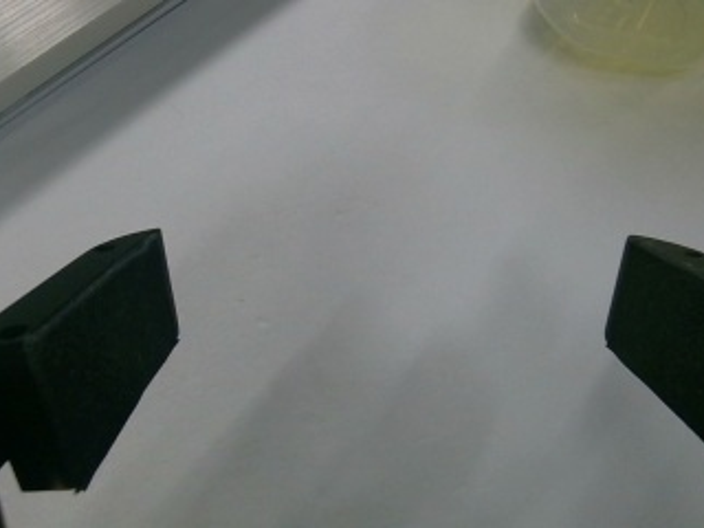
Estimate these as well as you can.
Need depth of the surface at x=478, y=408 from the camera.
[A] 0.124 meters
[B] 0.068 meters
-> [A] 0.124 meters
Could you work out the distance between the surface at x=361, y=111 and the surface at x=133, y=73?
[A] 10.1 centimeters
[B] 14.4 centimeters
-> [A] 10.1 centimeters
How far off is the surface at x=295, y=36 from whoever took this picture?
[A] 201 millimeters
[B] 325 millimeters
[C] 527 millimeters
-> [A] 201 millimeters
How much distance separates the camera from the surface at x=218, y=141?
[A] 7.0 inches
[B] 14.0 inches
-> [A] 7.0 inches
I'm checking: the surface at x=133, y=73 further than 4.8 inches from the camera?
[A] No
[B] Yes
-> [B] Yes
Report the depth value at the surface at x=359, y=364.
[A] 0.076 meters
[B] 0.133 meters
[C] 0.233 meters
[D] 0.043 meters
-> [B] 0.133 meters
